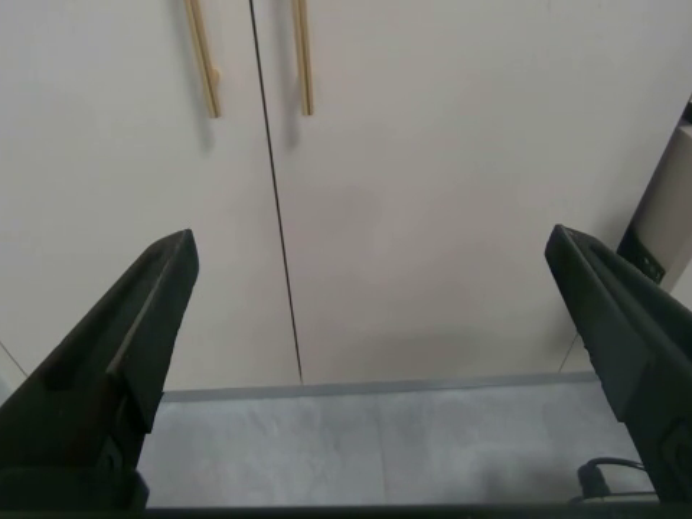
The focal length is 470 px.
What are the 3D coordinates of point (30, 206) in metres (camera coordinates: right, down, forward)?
(-0.314, -0.052, 0.462)

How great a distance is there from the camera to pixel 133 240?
0.492m

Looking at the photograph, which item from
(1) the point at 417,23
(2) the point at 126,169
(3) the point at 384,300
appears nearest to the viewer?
(1) the point at 417,23

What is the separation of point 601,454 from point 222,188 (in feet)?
2.245

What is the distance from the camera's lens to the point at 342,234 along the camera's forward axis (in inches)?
19.52

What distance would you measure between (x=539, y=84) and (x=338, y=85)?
171 millimetres

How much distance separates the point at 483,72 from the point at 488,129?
5.2 centimetres

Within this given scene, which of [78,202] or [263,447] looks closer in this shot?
[78,202]

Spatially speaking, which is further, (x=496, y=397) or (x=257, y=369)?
(x=496, y=397)

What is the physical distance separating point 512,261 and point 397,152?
20.2 centimetres

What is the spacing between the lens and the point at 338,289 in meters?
0.550

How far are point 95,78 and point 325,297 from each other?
12.49 inches

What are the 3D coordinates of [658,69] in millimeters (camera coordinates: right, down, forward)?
(263, -159, 397)

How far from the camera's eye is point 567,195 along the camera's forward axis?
0.478 metres

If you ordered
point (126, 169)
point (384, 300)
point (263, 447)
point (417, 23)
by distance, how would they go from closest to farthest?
point (417, 23) → point (126, 169) → point (384, 300) → point (263, 447)

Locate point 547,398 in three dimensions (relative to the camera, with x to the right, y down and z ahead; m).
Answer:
(0.332, 0.230, 0.776)

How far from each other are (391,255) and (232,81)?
24.2cm

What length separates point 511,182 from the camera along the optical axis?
1.522ft

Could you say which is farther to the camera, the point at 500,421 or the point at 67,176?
the point at 500,421

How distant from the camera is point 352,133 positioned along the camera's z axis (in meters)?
0.421

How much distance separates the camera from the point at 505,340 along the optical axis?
2.080 feet

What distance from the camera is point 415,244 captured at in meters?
0.511

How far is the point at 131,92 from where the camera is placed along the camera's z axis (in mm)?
389
